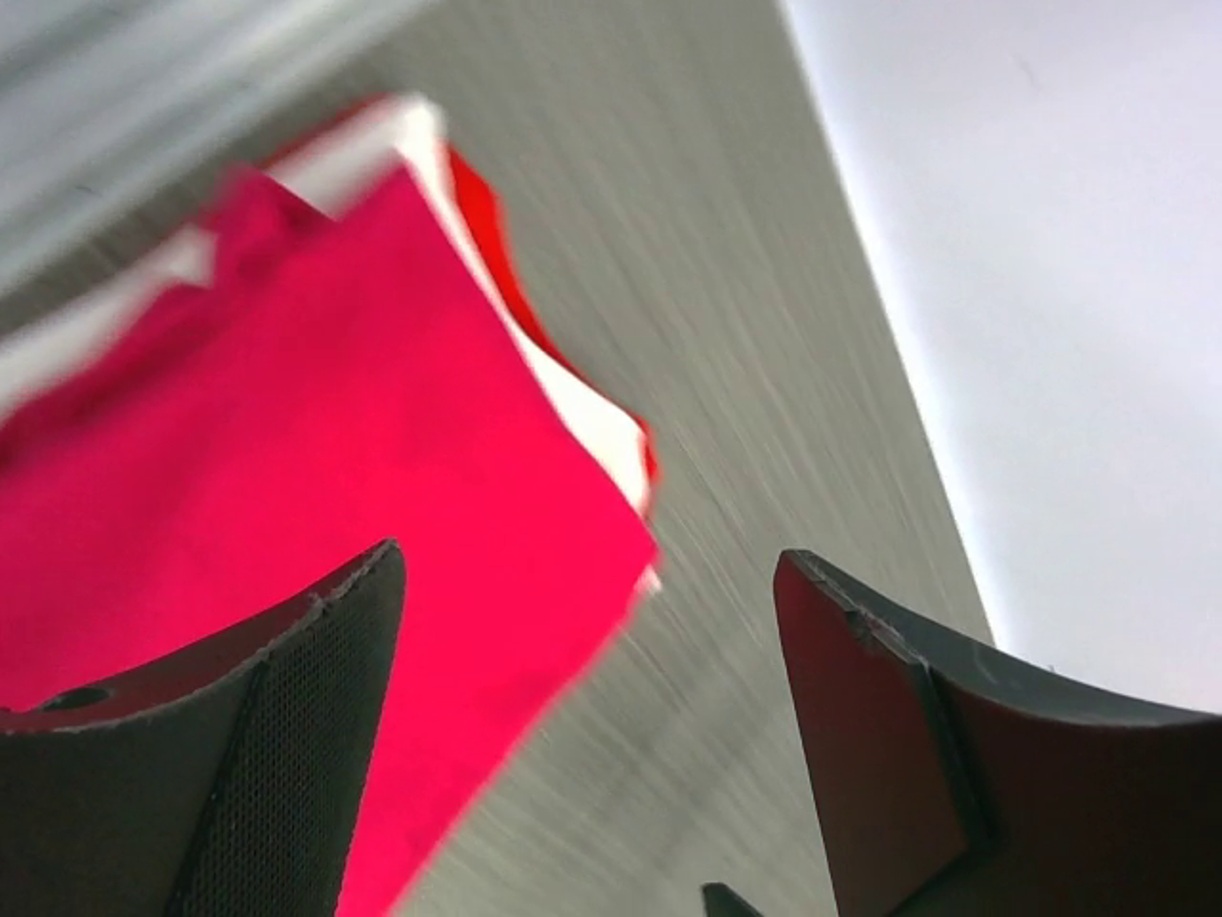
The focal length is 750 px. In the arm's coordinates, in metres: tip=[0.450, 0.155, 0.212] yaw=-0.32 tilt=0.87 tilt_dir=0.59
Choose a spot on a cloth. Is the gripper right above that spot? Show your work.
Cloth: pixel (312, 405)
Going straight down, the gripper lands at: (360, 440)
Error right in the picture ≈ -0.015 m
Error up in the picture ≈ 0.014 m
Picture right, in the arm's axes = (cos(yaw), sin(yaw)) = (cos(-0.32), sin(-0.32)) = (0.949, -0.315)
Picture up, in the arm's axes = (-sin(yaw), cos(yaw)) = (0.315, 0.949)
Move = error right × picture right + error up × picture up = -0.015 × (0.949, -0.315) + 0.014 × (0.315, 0.949) = (-0.010, 0.018) m
Target = tip + move = (0.450, 0.155) + (-0.010, 0.018) = (0.440, 0.173) m
Length of the move = √((-0.010)² + 0.018²) = 0.021 m
Lined up (within 0.02 m)? 0.021 ≥ 0.02, so no
